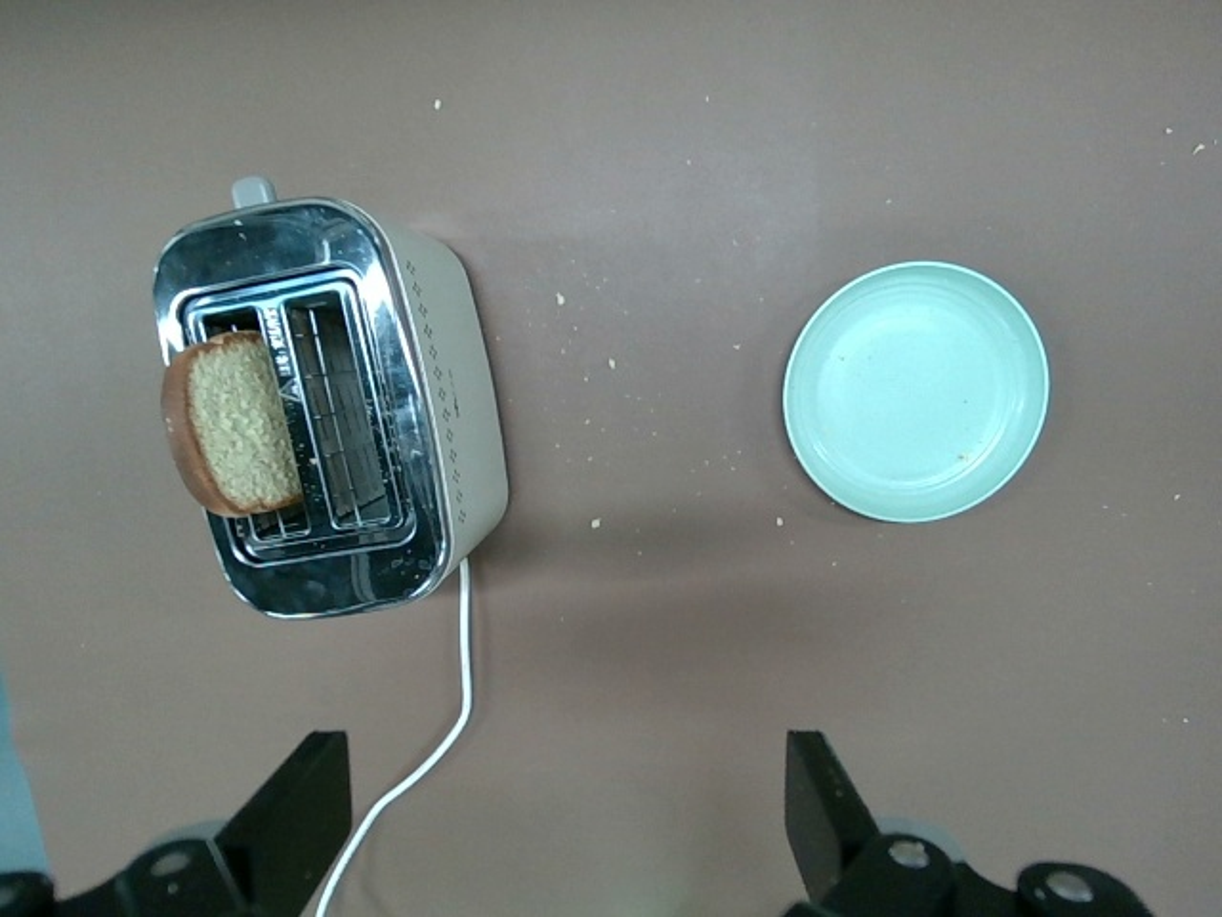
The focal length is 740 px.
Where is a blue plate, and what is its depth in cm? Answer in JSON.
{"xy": [919, 367], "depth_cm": 57.4}
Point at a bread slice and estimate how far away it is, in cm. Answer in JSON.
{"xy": [231, 447], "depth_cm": 41.7}
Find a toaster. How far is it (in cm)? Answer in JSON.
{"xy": [363, 310], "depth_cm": 42.4}
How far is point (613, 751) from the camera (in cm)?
65.4
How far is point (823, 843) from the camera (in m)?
0.122
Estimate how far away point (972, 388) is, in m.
0.572
